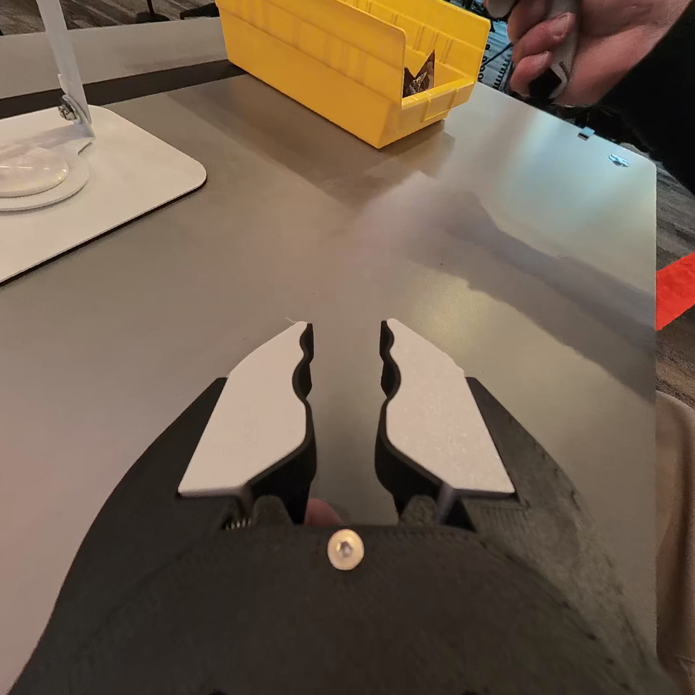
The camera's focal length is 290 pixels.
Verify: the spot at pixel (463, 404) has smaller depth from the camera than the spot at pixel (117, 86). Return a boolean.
True

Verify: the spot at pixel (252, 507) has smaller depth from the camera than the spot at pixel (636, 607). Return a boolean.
True

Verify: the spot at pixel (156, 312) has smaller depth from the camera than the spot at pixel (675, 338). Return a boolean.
True

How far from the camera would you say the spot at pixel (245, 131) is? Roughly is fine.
0.32 m.

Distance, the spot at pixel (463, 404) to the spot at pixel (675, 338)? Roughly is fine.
It comes to 2.01 m.

